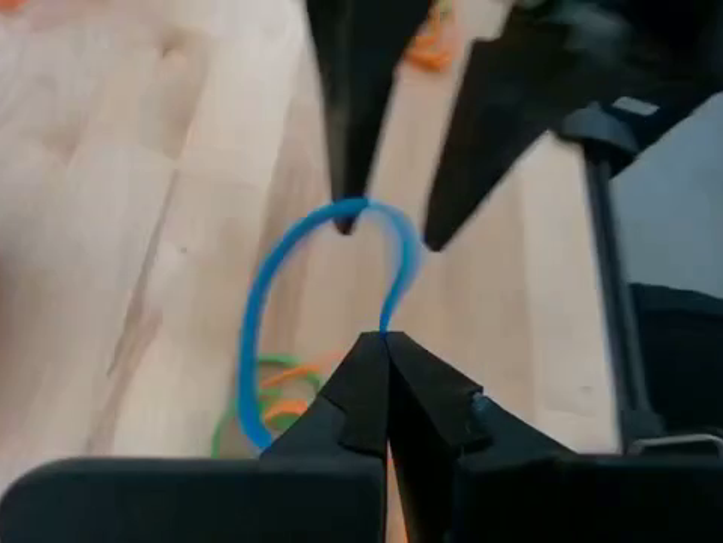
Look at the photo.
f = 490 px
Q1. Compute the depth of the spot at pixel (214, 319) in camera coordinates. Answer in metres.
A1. Around 0.21 metres

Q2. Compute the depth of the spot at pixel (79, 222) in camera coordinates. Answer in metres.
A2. Around 0.21 metres

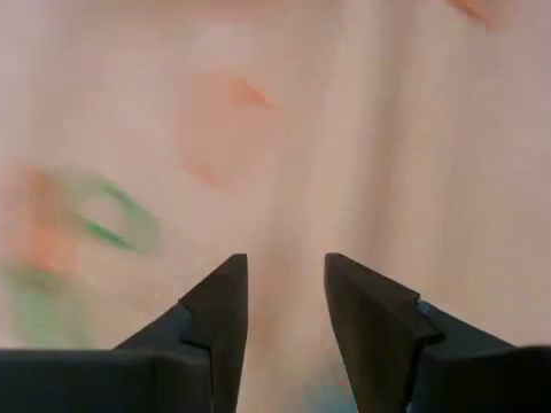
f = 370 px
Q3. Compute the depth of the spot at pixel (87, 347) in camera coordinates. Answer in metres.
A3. Around 0.22 metres

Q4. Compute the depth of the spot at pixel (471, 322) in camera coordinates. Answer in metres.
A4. Around 0.24 metres

